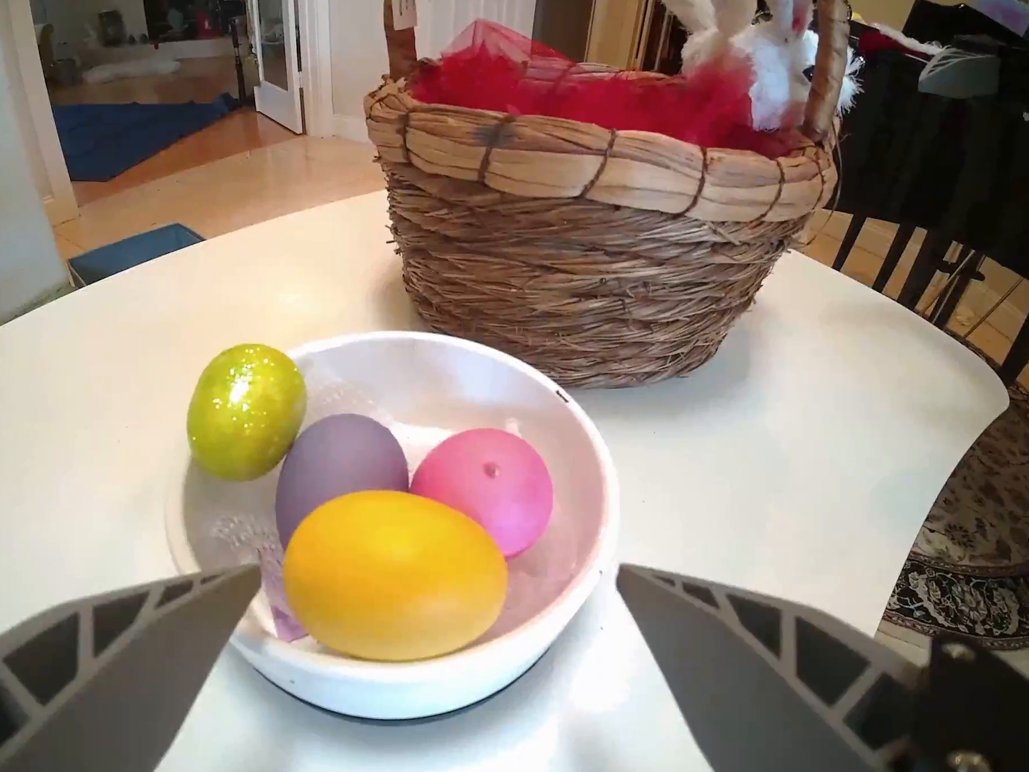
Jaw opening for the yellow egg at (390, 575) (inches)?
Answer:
Best guess: 2 inches.
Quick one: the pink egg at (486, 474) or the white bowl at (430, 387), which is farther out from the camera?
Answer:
The white bowl is deeper.
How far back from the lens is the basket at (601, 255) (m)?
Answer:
About 0.22 metres from the camera.
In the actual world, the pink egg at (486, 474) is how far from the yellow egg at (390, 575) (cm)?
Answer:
It's about 4 centimetres.
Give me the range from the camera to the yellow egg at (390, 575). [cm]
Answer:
The yellow egg at (390, 575) sits about 12 centimetres away.
